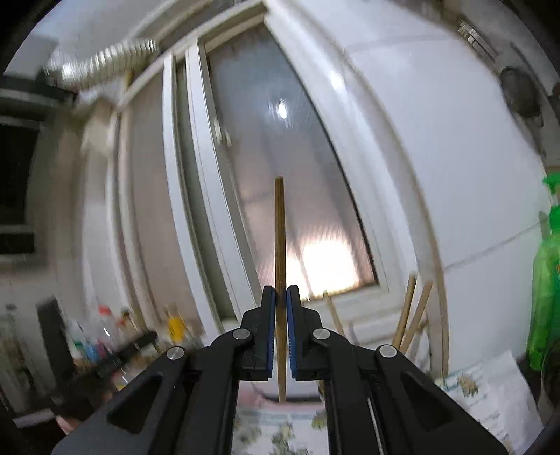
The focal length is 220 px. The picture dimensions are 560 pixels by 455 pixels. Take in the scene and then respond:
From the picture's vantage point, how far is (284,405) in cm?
30.8

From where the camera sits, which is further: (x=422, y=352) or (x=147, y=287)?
(x=147, y=287)

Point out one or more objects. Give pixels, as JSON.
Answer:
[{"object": "window", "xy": [266, 175]}]

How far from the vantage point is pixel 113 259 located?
576mm

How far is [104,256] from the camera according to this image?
1.831ft

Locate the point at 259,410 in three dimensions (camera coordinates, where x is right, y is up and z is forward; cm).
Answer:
(-3.9, -32.7, 30.1)

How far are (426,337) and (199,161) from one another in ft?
1.862

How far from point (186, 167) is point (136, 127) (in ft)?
1.261

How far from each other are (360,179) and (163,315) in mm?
633

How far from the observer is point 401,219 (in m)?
0.293

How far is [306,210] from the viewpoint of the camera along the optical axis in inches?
17.14

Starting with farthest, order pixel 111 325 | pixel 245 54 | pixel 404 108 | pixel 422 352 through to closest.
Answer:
pixel 245 54 > pixel 111 325 > pixel 422 352 > pixel 404 108

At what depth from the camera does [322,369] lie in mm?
63

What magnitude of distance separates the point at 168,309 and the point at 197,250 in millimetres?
147

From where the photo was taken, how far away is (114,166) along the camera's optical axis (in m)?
0.592

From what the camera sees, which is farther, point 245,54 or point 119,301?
point 119,301

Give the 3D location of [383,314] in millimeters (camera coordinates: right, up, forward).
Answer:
(193, -148, 351)

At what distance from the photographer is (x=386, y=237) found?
353mm
